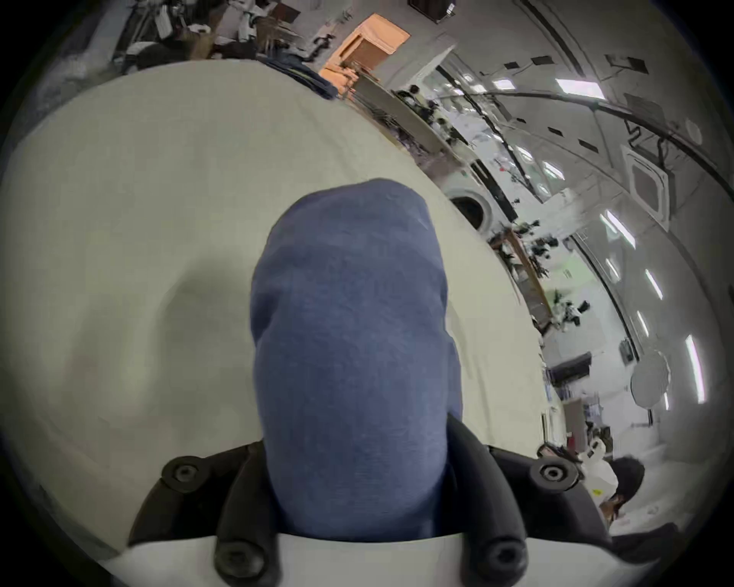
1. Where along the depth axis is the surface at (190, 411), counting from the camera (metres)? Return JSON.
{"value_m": 0.079}
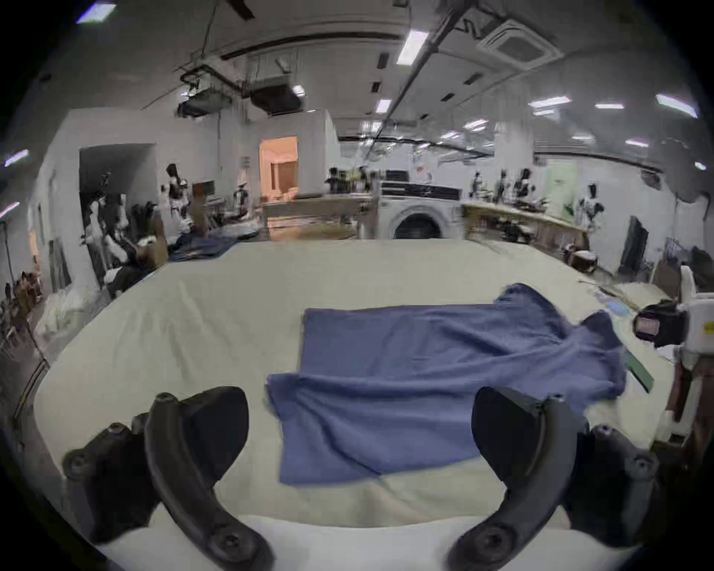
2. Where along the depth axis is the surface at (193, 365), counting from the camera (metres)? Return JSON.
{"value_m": 0.263}
